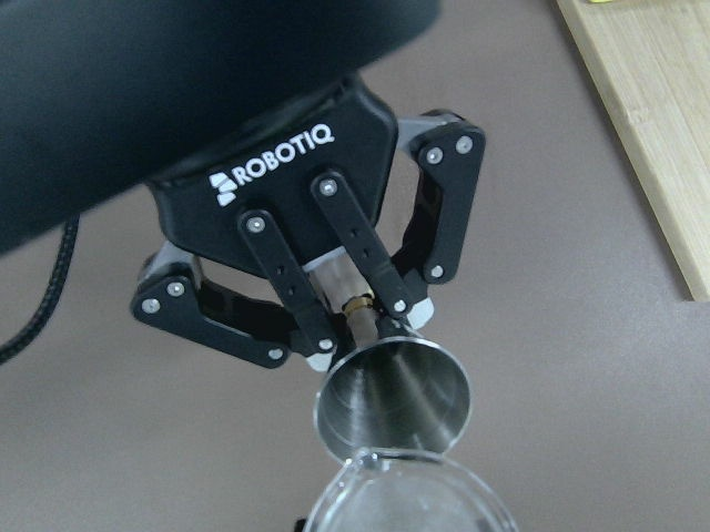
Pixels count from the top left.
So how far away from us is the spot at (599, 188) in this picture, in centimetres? 38.1 centimetres
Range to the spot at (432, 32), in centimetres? 38.4 centimetres
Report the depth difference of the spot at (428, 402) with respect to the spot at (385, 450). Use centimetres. 2.2 centimetres
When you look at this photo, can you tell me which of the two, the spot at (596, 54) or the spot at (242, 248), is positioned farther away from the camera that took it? The spot at (596, 54)
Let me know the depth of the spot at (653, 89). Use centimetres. 37.1 centimetres
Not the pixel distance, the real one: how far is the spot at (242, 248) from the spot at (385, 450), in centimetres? 7.5 centimetres
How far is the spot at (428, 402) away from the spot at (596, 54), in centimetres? 32.9 centimetres
